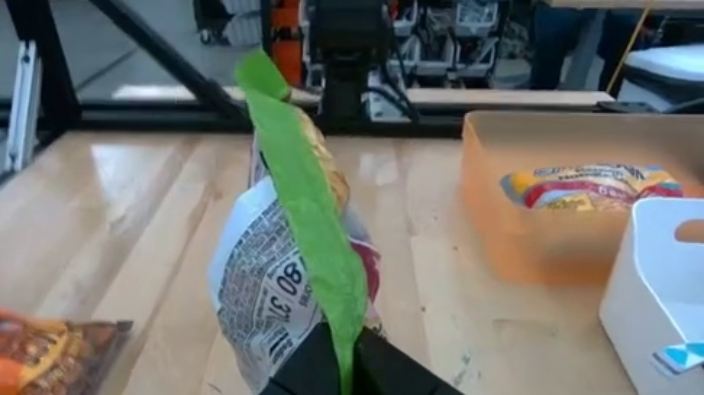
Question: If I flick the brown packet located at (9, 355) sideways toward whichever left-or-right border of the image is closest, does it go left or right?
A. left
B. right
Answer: A

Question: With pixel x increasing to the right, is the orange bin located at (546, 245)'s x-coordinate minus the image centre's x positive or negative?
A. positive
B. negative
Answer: A

